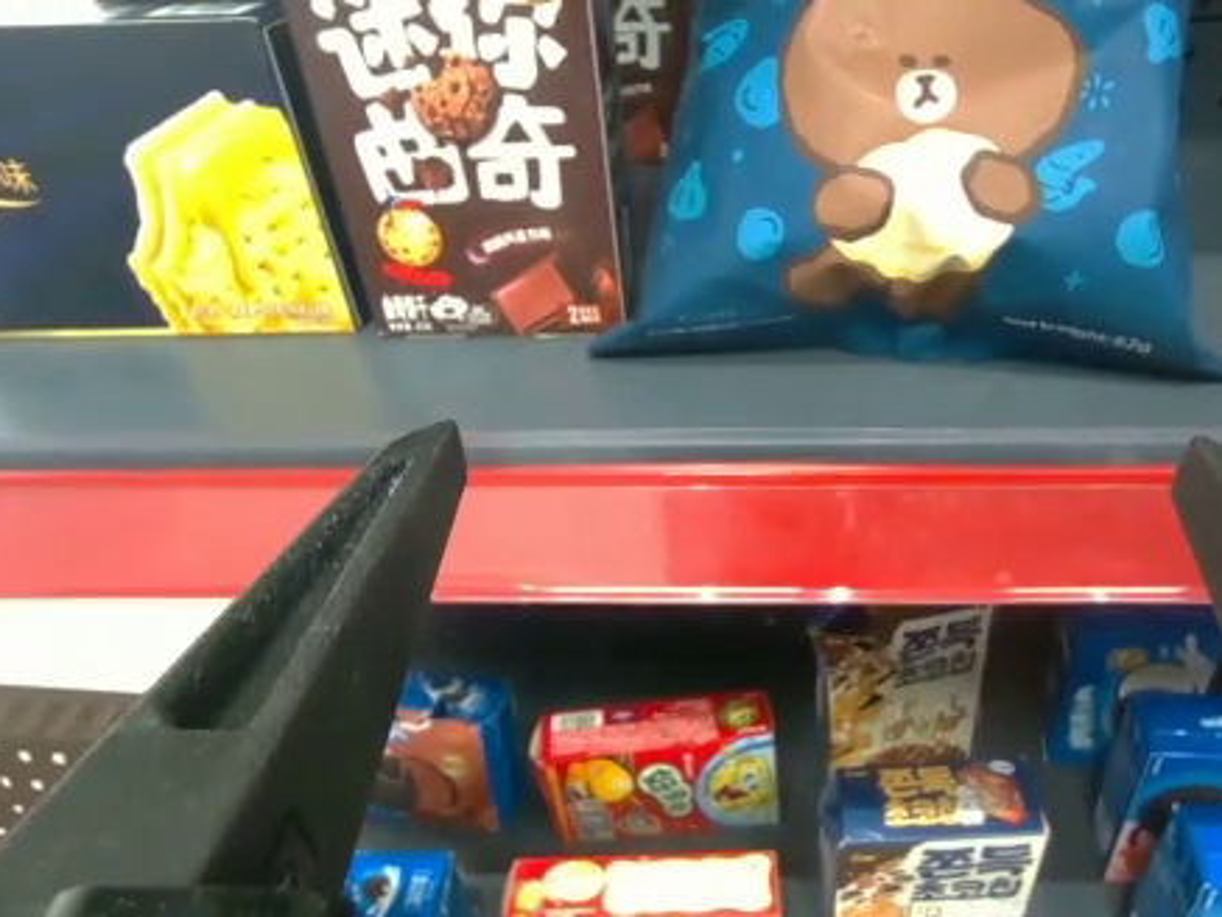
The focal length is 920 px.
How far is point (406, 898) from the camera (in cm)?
51.0
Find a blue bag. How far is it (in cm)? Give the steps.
Location: (924, 208)
Edges: (664, 188), (1178, 188)
Size in pixels = 1178 − 664 = 514 px
Physical size ≈ 15.6 cm
Distance = focal length × physical size ÷ size in pixels = 920 × 15.6 ÷ 514 = 27.9 cm
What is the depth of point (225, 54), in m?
0.281
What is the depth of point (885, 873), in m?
0.485
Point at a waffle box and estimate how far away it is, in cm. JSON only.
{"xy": [85, 183], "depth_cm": 31.1}
